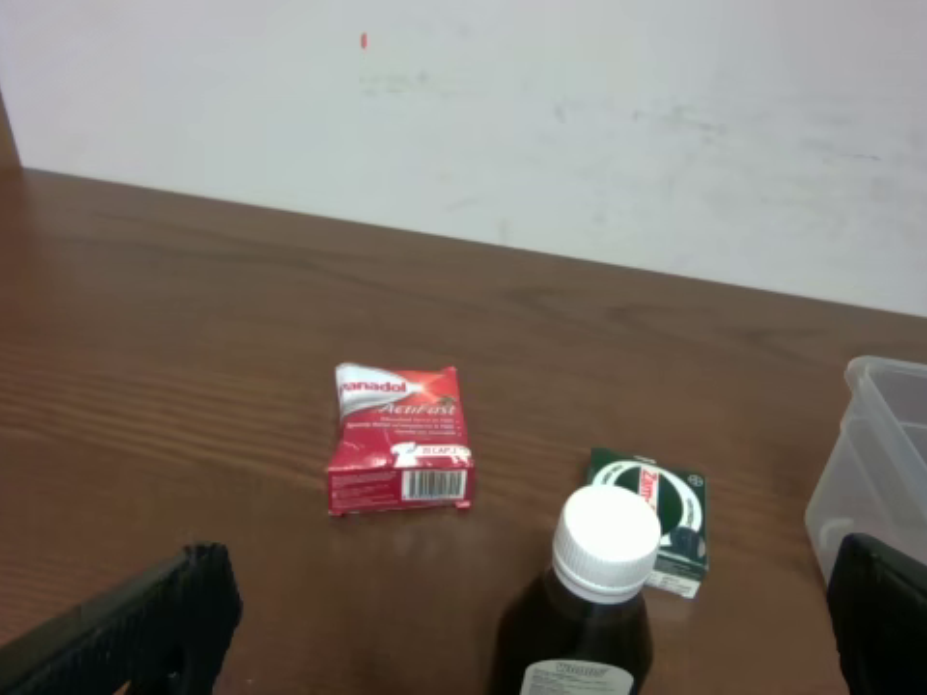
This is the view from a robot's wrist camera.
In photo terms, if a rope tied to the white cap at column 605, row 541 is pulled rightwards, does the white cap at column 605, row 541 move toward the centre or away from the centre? away from the centre
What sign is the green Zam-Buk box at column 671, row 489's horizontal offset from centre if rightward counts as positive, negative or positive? positive
